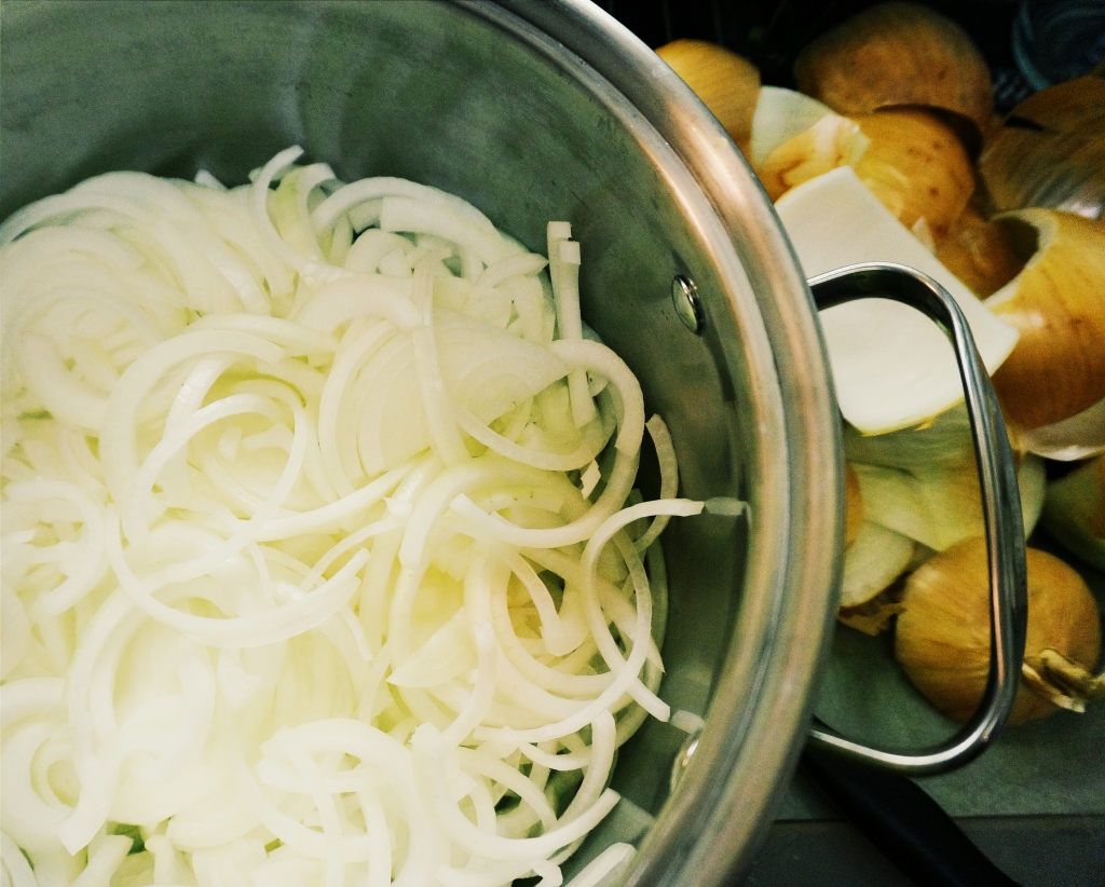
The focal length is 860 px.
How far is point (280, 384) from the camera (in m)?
0.253
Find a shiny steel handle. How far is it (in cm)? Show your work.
Position in the image: (995, 519)
Edge pixels: (919, 272), (977, 753)
Size in pixels = √((977 - 919)² + (753 - 272)²) = 484 px
True size ≈ 11.5 cm
Distance from the camera = focal length · true size / size in pixels = 860 · 11.5 / 484 = 20.4 cm
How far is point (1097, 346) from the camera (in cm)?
26.3
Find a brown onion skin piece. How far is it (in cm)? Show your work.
Position in the image: (966, 627)
Edge pixels: (895, 641), (1096, 610)
Size in pixels = √((1096 - 895)² + (641 - 610)²) = 203 px
True size ≈ 6.5 cm
Distance from the camera = focal length · true size / size in pixels = 860 · 6.5 / 203 = 27.5 cm
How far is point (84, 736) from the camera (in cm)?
22.0
